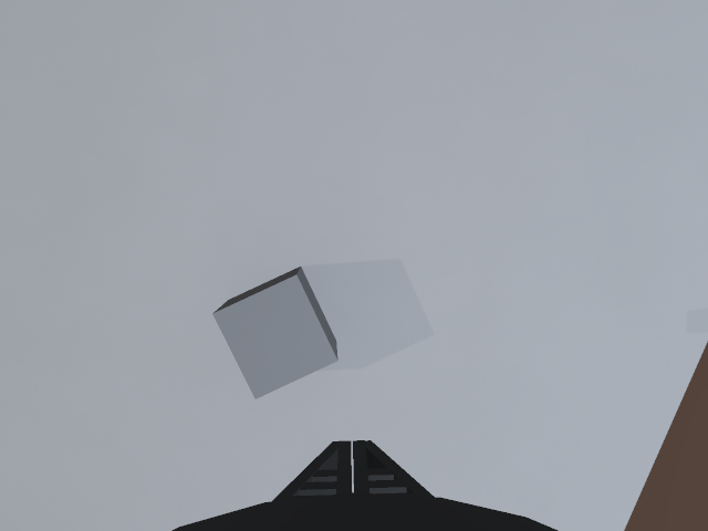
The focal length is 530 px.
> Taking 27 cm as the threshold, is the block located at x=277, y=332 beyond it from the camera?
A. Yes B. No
B
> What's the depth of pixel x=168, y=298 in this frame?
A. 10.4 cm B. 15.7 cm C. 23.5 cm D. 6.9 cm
C
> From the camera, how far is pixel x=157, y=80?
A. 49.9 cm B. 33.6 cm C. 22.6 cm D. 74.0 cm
C
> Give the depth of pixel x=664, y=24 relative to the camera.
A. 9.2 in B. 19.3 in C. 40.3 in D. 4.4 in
A
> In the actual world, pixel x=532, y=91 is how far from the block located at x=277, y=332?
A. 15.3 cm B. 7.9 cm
A
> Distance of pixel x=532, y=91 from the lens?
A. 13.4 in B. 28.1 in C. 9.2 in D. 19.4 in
C
